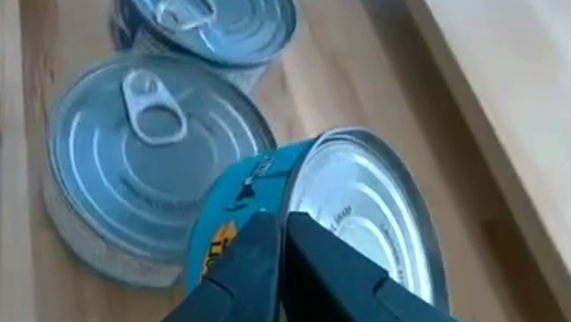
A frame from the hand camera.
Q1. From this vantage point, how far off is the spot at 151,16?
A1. The spot at 151,16 sits about 0.206 m away.

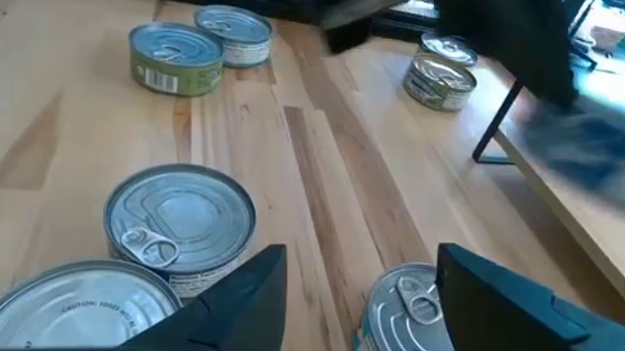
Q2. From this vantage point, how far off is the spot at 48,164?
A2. The spot at 48,164 sits about 0.296 m away.

